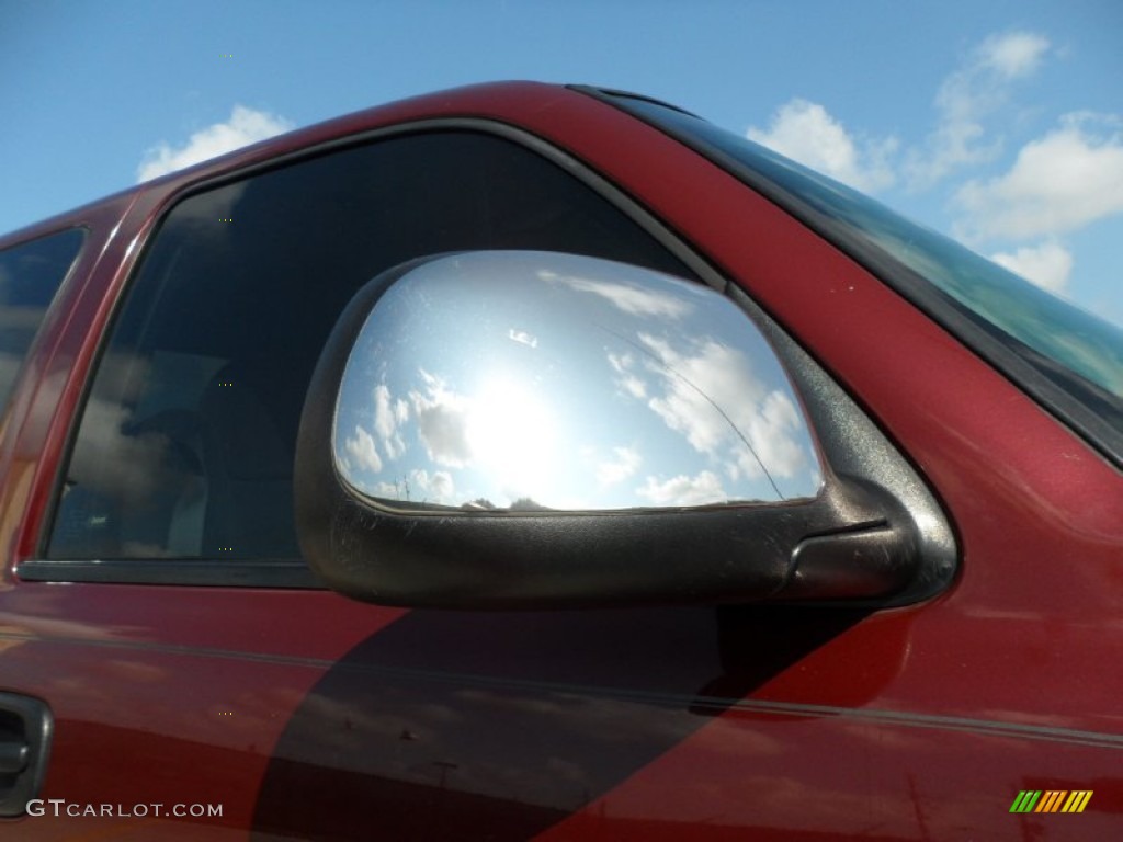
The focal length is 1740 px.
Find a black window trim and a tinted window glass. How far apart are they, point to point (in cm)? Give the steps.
Black window trim: pixel (294, 566), depth ~ 113.2 cm
Tinted window glass: pixel (278, 320), depth ~ 133.4 cm
Gap in the image plane ~ 17.8 cm
Depth gap = 133.4 - 113.2 = 20.2 cm
Straight-line distance = sqrt(gap in the image plane**2 + depth gap**2) = sqrt(17.8**2 + 20.2**2) = 26.9 cm
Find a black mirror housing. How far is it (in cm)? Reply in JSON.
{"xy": [569, 541], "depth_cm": 80.0}
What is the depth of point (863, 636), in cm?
86.8
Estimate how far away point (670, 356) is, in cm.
82.5
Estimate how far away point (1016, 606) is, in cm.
84.6
